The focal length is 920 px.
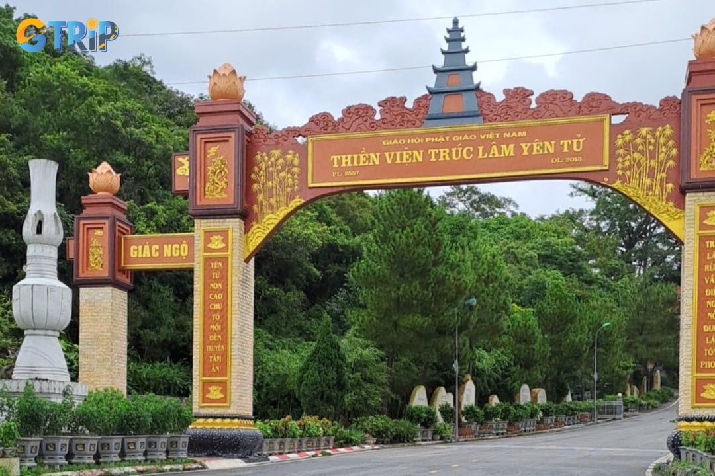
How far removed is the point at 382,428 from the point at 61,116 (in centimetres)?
1413

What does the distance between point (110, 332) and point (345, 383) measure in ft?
24.4

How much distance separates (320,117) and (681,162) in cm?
681

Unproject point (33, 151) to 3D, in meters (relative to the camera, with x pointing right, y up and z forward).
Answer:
(-10.41, 2.78, 29.59)

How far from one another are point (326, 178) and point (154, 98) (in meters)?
21.2

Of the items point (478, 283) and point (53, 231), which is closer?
point (53, 231)

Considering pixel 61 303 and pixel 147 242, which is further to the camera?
pixel 147 242

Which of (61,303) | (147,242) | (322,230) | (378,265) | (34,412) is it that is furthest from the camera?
(322,230)

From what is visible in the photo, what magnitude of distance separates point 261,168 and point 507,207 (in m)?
55.9

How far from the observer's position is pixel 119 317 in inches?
765

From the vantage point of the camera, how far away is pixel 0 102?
3020 centimetres

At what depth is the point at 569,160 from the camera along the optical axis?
16.8 meters

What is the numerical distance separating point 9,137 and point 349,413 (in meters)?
14.4

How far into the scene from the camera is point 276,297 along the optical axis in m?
33.0

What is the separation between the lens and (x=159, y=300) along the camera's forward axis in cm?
2883

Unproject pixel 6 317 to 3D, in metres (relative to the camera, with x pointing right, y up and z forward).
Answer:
(-9.16, -2.07, 24.06)

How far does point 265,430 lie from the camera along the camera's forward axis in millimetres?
19156

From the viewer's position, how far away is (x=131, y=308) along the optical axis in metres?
28.3

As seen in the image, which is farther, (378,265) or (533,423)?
(533,423)

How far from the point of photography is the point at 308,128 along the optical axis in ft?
59.8

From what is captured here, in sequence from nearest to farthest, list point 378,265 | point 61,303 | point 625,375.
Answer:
1. point 61,303
2. point 378,265
3. point 625,375

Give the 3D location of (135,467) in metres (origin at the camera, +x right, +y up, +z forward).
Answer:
(-3.34, -3.44, 13.84)

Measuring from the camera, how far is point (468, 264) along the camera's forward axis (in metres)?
31.1
